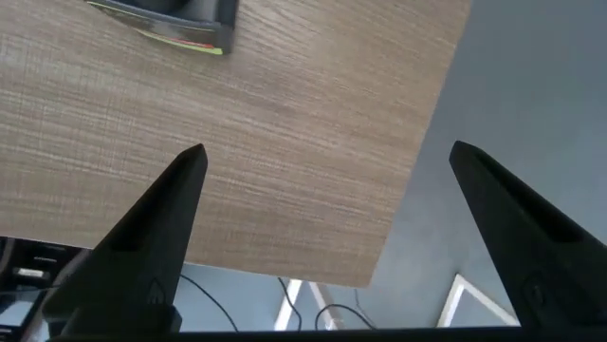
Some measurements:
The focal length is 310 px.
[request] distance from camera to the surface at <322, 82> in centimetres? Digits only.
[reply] 24.2
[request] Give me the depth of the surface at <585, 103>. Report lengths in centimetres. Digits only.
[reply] 117.6
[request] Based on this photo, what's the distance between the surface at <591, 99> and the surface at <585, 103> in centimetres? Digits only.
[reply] 2.9
